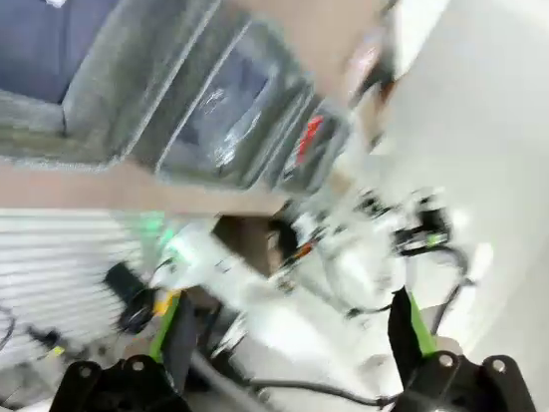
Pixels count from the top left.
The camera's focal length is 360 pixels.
What depth does the camera see point (121, 249) at?

782mm

How much farther off is point (58, 305) than point (167, 135)?

298mm

whats closer to the camera point (530, 334) or point (182, 209)

point (182, 209)

Is point (523, 355) nearer to the point the photo was taken from than point (159, 228)?

no

How far does point (530, 334) sit from point (182, 209)?

3060mm

How far from point (167, 135) is point (58, 305)?

551mm

